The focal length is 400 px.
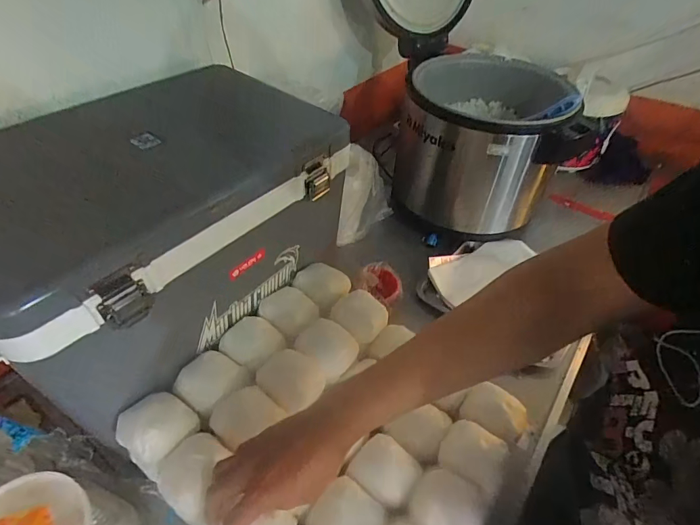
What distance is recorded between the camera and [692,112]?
109.0 centimetres

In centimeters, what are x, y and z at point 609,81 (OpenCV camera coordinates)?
(73.0, -50.9, 113.7)

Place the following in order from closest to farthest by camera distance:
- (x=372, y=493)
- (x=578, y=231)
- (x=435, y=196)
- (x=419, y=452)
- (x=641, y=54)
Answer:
1. (x=372, y=493)
2. (x=419, y=452)
3. (x=435, y=196)
4. (x=641, y=54)
5. (x=578, y=231)

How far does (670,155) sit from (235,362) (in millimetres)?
1296

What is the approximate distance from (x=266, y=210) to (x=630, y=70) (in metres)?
1.16

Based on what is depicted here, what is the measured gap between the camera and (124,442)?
48.8 centimetres

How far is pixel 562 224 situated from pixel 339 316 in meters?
1.12

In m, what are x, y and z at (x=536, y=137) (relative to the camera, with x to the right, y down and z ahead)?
(0.360, -0.242, 0.780)

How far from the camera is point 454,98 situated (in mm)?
1047

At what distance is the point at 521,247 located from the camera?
0.93 m

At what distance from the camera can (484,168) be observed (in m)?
0.84

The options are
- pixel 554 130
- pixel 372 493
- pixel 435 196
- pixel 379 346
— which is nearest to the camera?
pixel 372 493

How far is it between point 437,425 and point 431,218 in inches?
21.35

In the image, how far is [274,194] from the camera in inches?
21.03

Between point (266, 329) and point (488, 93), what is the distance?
86.1 centimetres

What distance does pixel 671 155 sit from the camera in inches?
45.14

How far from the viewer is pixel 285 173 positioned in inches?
28.88

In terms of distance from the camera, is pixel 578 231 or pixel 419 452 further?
pixel 578 231

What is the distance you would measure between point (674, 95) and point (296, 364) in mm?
1226

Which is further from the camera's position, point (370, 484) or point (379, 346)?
point (379, 346)

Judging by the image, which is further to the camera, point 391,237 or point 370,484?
point 391,237

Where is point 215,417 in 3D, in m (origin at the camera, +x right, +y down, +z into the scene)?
(-0.166, 0.191, 0.501)

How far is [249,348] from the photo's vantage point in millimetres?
559
